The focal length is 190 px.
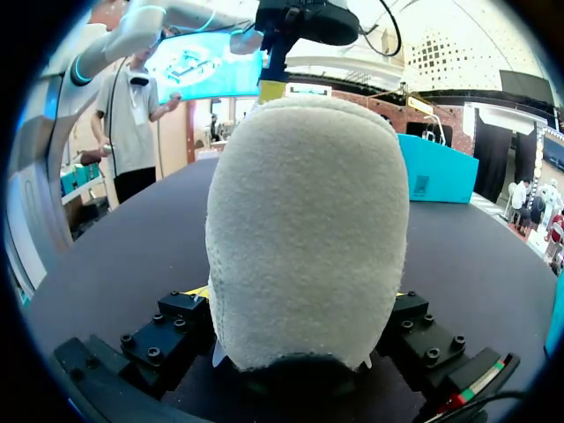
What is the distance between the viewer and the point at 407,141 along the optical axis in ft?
1.052

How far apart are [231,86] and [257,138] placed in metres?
1.525

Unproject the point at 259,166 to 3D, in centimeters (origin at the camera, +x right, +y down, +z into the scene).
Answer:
(-0.9, -1.3, 4.6)

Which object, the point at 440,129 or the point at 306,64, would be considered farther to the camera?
the point at 306,64

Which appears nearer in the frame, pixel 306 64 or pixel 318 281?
pixel 318 281

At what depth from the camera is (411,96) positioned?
423.2 centimetres

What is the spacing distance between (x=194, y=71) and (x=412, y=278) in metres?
1.683

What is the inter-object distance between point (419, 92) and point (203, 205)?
22.748 feet

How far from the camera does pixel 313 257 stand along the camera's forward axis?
0.151 feet

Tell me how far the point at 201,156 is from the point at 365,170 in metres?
2.331

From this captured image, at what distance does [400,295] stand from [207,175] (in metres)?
0.534

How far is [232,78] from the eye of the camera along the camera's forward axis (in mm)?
1087

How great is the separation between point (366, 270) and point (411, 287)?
0.135 m

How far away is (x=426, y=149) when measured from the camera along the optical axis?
0.978ft

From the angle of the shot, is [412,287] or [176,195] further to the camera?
[176,195]

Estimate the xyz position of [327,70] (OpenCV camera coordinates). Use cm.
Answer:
(105.5, -466.6, 448.2)

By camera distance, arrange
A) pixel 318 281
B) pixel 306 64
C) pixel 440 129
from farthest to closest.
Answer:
pixel 306 64, pixel 440 129, pixel 318 281

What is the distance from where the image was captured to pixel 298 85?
4.931m

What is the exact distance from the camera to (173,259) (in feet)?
0.527

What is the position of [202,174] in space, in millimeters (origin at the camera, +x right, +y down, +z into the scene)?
(-280, -130, 507)

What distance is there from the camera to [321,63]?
14.085 ft

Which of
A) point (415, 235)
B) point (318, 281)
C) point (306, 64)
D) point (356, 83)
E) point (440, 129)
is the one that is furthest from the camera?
point (356, 83)

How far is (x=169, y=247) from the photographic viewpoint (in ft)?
0.587
